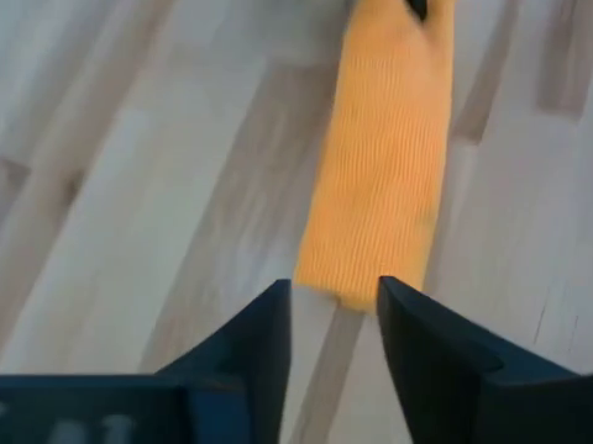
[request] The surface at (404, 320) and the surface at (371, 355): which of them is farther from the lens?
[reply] surface at (371, 355)
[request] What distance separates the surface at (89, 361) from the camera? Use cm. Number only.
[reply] 22.9
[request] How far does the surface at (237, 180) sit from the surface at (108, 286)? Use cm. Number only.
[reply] 10.2
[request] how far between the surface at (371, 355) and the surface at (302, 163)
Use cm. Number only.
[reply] 11.9
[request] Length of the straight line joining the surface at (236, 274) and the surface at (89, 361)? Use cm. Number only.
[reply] 9.9
